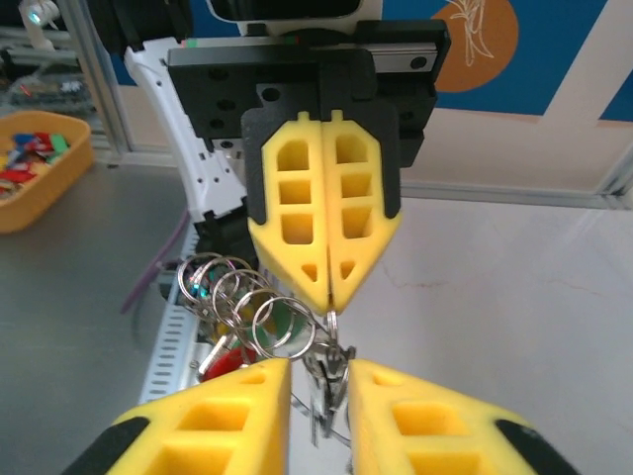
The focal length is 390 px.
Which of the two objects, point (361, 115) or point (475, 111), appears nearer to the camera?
point (361, 115)

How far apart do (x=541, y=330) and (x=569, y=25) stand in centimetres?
47.0

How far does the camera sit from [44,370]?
1.493 ft

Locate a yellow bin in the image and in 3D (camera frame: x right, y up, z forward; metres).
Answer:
(29, 169), at (-0.487, 0.116, 0.657)

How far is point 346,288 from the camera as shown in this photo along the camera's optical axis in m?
0.12

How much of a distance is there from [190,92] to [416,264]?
52.8 centimetres

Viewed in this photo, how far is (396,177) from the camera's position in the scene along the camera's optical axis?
0.13m

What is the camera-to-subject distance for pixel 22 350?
46.9cm

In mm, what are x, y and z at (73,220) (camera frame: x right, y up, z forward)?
(-385, 28, 617)

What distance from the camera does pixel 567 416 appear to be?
0.47 m

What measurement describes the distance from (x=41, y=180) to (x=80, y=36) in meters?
0.23

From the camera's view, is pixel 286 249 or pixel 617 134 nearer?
pixel 286 249

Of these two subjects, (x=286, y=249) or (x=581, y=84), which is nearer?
(x=286, y=249)

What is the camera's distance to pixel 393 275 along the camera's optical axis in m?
0.60

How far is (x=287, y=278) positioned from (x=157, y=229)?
0.55 meters

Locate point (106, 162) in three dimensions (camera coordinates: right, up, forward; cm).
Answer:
(-38.6, 13.9, 71.6)

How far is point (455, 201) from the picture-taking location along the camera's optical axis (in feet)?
2.39

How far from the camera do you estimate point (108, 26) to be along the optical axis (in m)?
0.38
